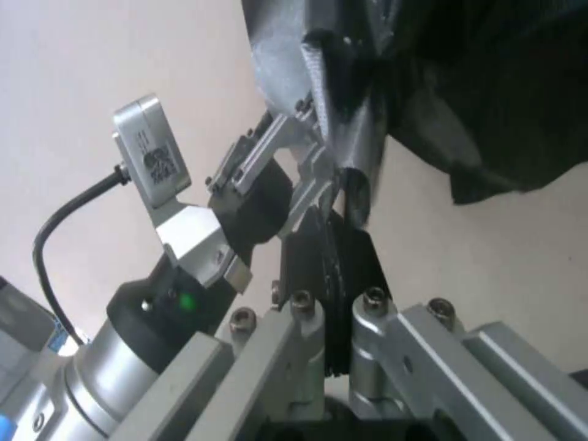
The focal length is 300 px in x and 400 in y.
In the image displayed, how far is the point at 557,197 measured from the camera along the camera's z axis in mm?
361

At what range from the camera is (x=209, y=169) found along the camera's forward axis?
1.669 ft
